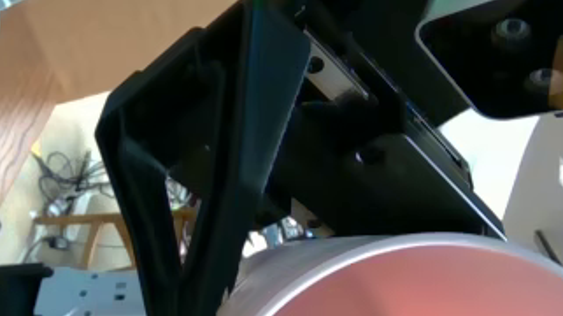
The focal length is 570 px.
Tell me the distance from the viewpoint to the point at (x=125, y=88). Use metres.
about 0.159 metres

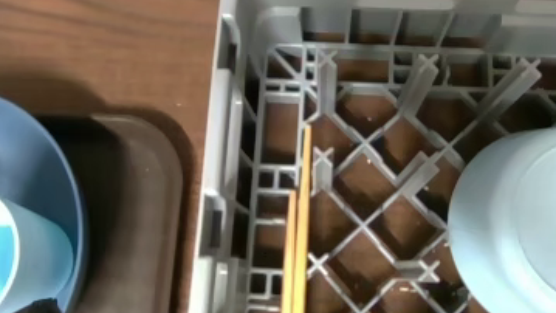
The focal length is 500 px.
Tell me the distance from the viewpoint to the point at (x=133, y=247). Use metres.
about 0.342 metres

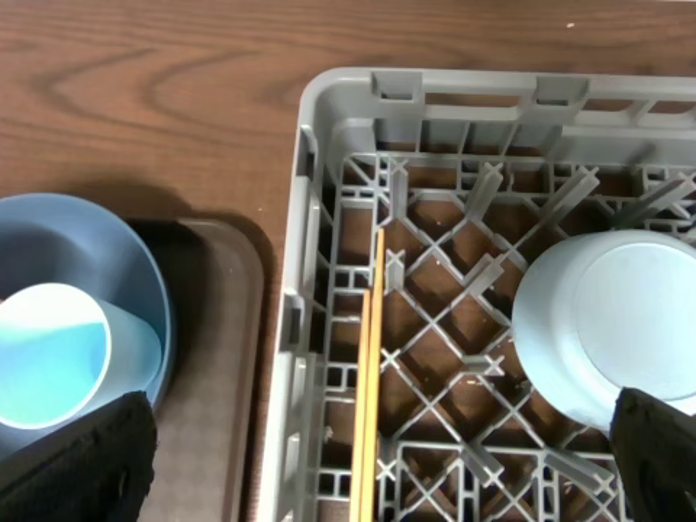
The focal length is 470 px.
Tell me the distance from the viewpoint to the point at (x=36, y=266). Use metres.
about 0.366 metres

